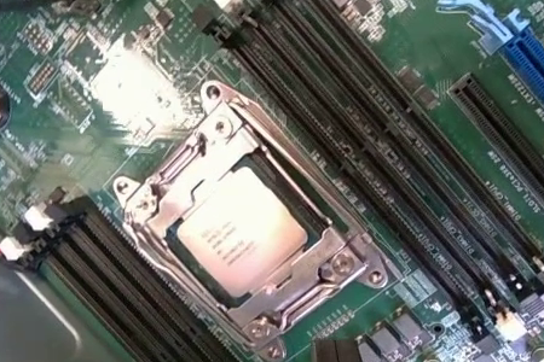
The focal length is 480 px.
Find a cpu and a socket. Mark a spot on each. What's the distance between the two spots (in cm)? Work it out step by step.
Cpu: at (237, 235), depth ≈ 18.6 cm
Socket: at (158, 200), depth ≈ 19.2 cm
Difference across the image ≈ 3.6 cm
Depth difference = 19.2 − 18.6 = 0.6 cm
Straight-line distance = √(difference across the image² + depth difference²) = √(3.6² + 0.6²) = 3.6 cm
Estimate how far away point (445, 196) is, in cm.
16.9
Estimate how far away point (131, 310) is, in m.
0.210
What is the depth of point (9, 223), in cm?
21.5
